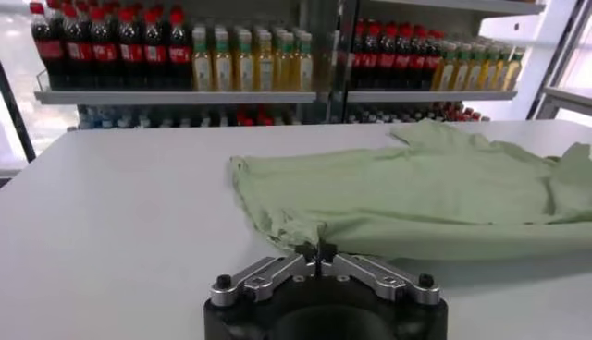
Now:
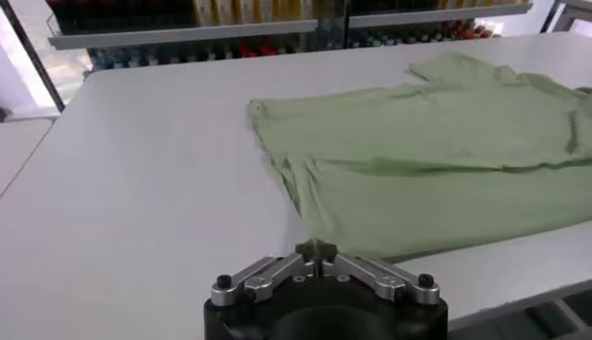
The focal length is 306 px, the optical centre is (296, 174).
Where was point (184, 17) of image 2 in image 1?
[182, 81]
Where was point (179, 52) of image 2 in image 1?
[173, 114]
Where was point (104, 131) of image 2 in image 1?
[60, 204]
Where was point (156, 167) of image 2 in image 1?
[118, 261]
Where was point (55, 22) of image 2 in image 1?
[45, 77]
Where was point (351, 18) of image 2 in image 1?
[349, 93]
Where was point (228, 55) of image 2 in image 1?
[224, 121]
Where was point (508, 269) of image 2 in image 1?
out of view
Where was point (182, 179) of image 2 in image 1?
[150, 281]
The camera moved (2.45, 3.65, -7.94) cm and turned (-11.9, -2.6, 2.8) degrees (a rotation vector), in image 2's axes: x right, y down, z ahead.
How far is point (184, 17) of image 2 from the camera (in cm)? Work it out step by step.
Match in image 1: (182, 81)
Lens distortion: small
Corrected for the turn = (182, 81) rotated by (11.9, 2.6, -2.8) degrees = (182, 14)
Shift in y = 14 - 17 = -3 px, too small to triangulate
Depth by eye: about 103.4 cm
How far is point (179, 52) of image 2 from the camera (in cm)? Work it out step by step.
Match in image 1: (173, 114)
Lens distortion: small
Corrected for the turn = (173, 114) rotated by (11.9, 2.6, -2.8) degrees = (177, 52)
Shift in x = 177 - 179 = -2 px, too small to triangulate
Depth by eye: about 125.6 cm
